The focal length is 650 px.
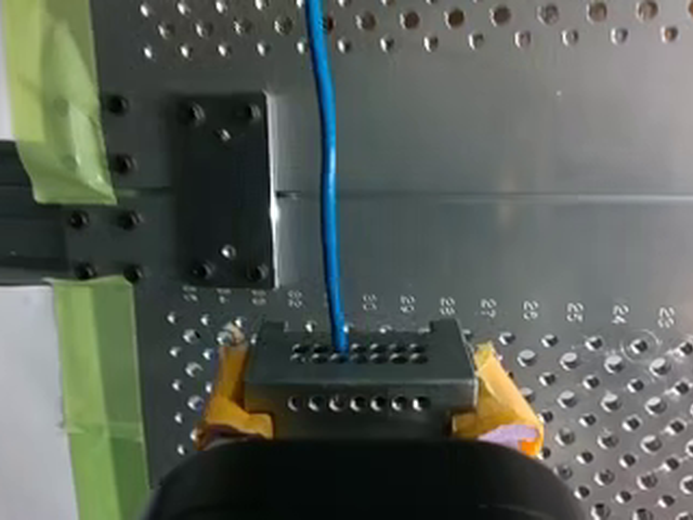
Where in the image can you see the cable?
(325, 163)

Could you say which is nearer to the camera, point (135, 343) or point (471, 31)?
point (471, 31)

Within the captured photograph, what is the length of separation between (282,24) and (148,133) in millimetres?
90

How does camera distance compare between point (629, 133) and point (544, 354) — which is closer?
point (629, 133)

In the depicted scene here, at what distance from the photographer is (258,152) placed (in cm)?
32.5

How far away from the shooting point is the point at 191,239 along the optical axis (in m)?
0.345

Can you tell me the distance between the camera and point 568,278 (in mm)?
309

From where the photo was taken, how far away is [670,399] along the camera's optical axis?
31.0 centimetres

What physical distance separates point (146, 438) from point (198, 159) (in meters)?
0.170

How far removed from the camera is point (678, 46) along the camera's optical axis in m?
0.278

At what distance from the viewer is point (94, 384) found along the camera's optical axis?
383 millimetres

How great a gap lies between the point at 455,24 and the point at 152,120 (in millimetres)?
158

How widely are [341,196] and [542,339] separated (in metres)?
0.121

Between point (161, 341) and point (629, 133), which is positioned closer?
point (629, 133)

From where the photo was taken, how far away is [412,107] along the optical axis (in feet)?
1.012

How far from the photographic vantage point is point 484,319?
1.057 feet

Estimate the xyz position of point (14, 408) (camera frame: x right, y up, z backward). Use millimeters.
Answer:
(-204, -91, -401)

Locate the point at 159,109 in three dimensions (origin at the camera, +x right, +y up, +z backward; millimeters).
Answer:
(-96, 77, -337)
